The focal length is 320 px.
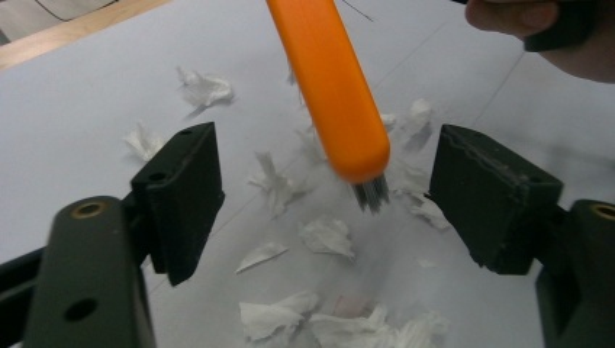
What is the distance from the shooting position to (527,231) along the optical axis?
0.254 feet

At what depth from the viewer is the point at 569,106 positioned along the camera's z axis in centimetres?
28.3

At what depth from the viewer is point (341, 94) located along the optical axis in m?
0.100

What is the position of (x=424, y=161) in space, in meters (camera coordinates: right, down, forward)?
(0.090, -0.010, 0.242)

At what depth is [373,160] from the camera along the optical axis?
3.98 inches

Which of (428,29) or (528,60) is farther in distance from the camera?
(428,29)

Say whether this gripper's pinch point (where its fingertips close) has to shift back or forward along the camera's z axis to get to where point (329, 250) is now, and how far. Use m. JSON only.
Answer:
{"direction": "forward", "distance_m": 0.087}

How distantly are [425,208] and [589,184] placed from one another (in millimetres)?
129

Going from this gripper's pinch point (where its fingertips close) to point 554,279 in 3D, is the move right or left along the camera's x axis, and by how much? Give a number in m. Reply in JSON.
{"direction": "right", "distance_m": 0.052}

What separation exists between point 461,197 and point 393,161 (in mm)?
148

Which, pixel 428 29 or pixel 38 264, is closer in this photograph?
pixel 38 264

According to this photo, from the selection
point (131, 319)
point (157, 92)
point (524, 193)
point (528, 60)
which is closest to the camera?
point (131, 319)

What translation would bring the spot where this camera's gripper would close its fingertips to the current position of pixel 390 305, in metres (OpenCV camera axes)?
(0.042, 0.079, 0.070)

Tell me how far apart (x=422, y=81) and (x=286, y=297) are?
0.772 ft

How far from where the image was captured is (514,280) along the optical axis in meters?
0.186

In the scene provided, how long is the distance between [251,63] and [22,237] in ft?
0.757

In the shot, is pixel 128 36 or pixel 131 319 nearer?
pixel 131 319

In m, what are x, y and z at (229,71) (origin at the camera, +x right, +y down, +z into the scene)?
(-0.077, -0.101, 0.310)

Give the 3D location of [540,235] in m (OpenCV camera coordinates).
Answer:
(0.058, 0.015, 0.078)

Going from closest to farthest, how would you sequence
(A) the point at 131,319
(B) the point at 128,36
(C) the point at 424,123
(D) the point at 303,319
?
(A) the point at 131,319, (D) the point at 303,319, (C) the point at 424,123, (B) the point at 128,36

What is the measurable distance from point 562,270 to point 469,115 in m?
0.234

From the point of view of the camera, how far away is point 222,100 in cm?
28.3

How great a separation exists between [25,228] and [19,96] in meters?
0.156

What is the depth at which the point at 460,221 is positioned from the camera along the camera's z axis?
9.6 cm

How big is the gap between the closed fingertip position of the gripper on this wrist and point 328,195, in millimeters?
117

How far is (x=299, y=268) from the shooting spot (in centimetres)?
19.1

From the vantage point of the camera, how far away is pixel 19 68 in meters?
0.313
